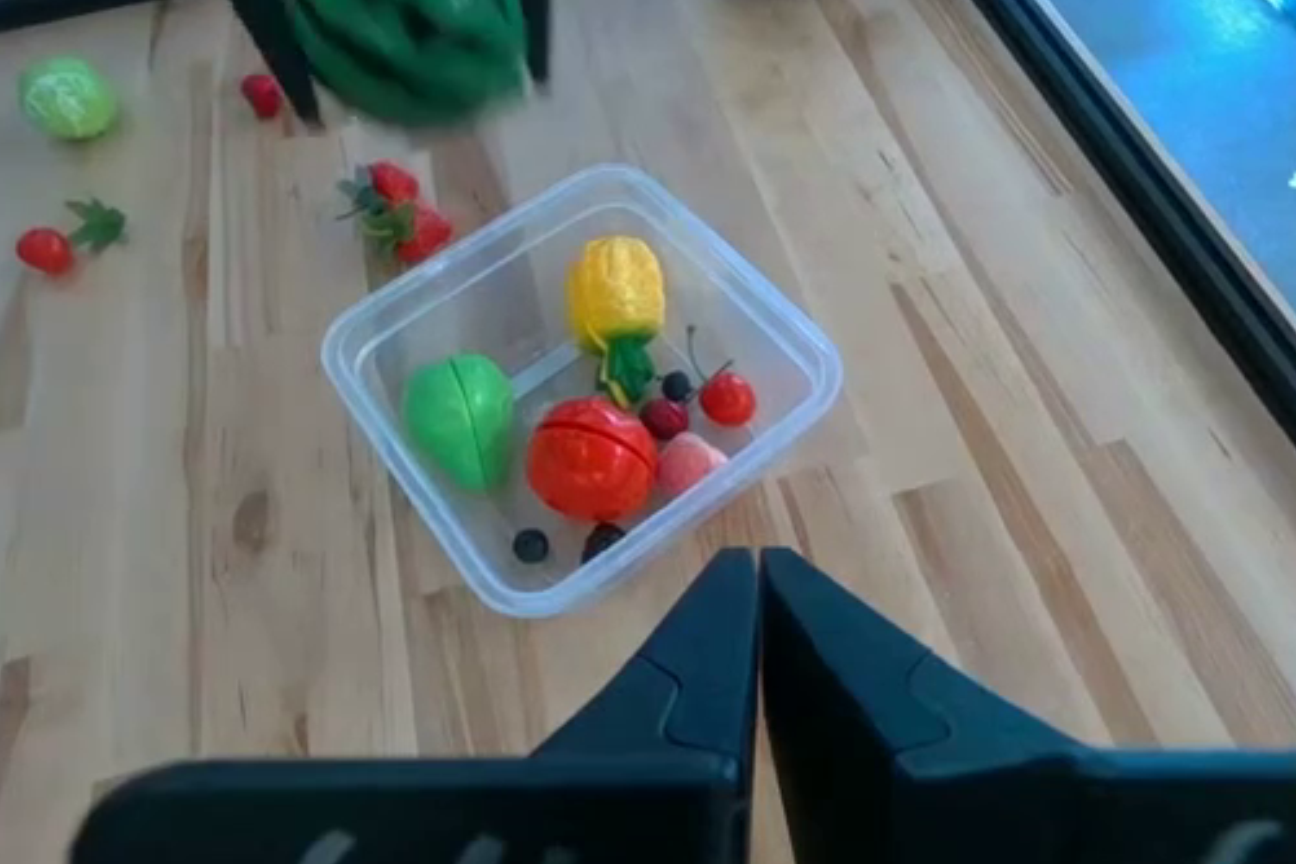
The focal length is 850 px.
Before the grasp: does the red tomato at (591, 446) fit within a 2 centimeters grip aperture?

no

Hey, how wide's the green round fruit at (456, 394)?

4.6 centimeters

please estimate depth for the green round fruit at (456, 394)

37.1 centimeters

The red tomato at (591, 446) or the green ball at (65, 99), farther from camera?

the green ball

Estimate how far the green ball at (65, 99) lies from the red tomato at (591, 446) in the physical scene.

40.5 centimeters

